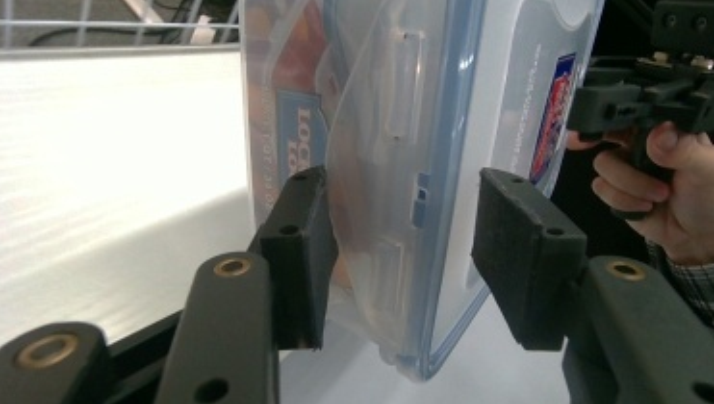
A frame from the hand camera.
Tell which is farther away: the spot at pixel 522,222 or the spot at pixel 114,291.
spot at pixel 114,291
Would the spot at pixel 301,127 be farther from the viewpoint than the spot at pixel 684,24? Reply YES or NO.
NO.
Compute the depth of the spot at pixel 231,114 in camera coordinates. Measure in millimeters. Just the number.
512
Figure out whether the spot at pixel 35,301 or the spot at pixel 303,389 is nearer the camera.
spot at pixel 35,301
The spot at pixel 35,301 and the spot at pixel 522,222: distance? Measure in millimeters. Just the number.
317
